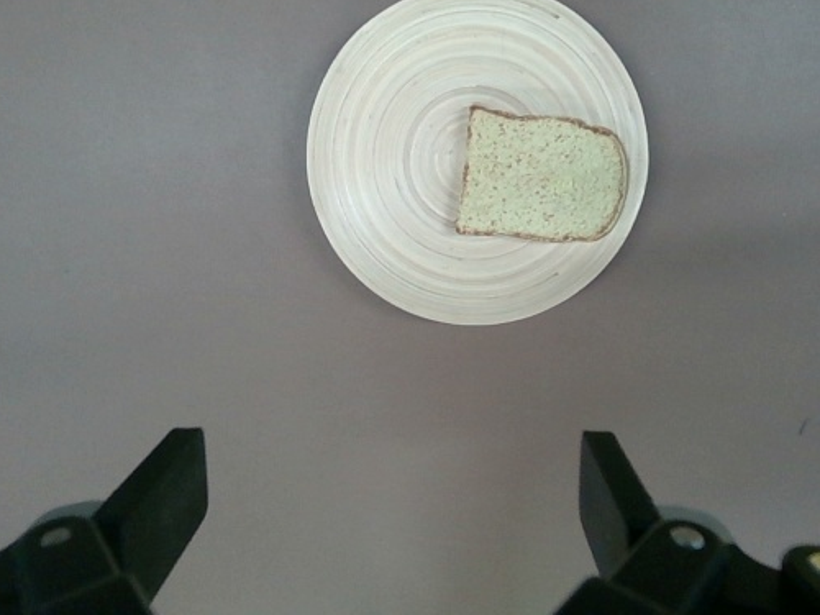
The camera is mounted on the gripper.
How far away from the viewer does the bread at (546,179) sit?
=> Roughly 0.57 m
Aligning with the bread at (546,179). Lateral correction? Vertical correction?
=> Right: 0.11 m and up: 0.07 m
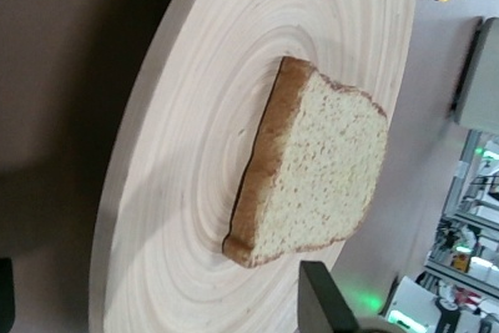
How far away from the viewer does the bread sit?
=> Roughly 0.30 m
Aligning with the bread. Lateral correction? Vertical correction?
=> Right: 0.09 m and up: 0.01 m
